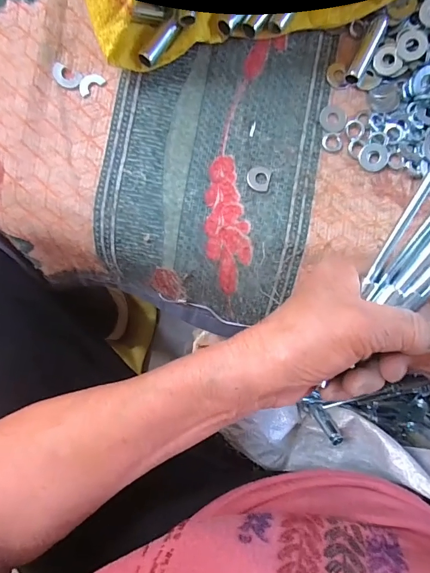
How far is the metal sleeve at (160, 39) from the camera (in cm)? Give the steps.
Opposite edges: (177, 21), (143, 65)
Actual span ~ 3.5 cm
Span in the image = sqrt((177 - 143)**2 + (65 - 21)**2) = 56 px
Focal length ~ 380 px
Depth = focal length * actual span / span in the image = 380 * 3.5 / 56 = 23.8 cm
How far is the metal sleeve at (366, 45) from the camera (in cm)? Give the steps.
Opposite edges: (384, 14), (350, 83)
Actual span ~ 5.2 cm
Span in the image = sqrt((384 - 350)**2 + (83 - 14)**2) = 77 px
Depth = focal length * actual span / span in the image = 380 * 5.2 / 77 = 25.7 cm
